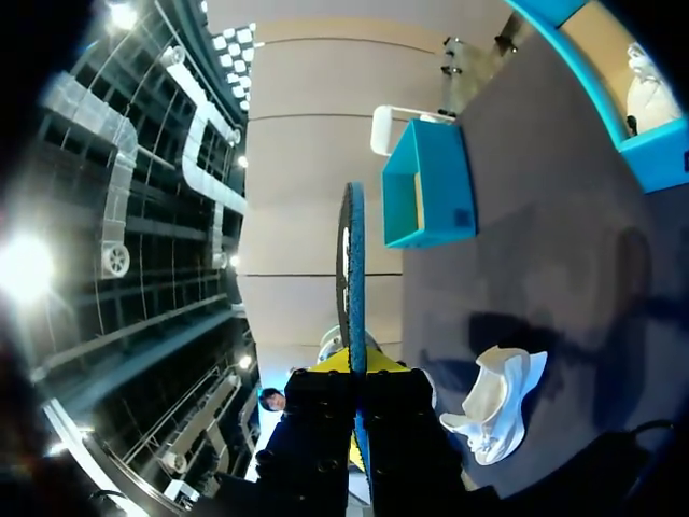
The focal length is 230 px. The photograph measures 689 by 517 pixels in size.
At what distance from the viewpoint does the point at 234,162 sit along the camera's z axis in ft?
15.938

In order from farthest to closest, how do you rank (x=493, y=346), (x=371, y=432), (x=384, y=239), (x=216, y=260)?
(x=216, y=260) > (x=384, y=239) > (x=493, y=346) > (x=371, y=432)

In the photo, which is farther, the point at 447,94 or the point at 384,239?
the point at 447,94

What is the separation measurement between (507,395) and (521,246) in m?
0.260

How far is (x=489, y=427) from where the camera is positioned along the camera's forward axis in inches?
9.60

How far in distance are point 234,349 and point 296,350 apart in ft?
14.345

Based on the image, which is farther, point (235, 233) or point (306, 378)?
point (235, 233)

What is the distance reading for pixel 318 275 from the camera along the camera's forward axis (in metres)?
1.755

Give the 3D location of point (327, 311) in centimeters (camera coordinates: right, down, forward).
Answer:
(-27.7, 40.6, 192.1)

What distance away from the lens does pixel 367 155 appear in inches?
71.87

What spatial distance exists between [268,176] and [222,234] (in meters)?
3.998

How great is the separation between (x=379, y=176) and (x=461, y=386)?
1779mm

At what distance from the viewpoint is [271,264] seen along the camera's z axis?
1.722 m

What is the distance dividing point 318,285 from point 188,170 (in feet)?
12.507

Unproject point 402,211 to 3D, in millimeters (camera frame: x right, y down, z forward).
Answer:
(160, -201, 831)

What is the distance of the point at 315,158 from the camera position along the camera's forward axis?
177.6 centimetres

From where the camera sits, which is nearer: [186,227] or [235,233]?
[186,227]

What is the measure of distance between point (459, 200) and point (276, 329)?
6.315ft

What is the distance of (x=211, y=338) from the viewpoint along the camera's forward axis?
4471 mm

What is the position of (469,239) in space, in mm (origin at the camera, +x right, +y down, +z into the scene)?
(272, -62, 513)

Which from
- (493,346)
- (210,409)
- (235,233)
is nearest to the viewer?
(493,346)

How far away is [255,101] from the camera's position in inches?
58.16

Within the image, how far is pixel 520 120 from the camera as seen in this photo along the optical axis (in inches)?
10.90
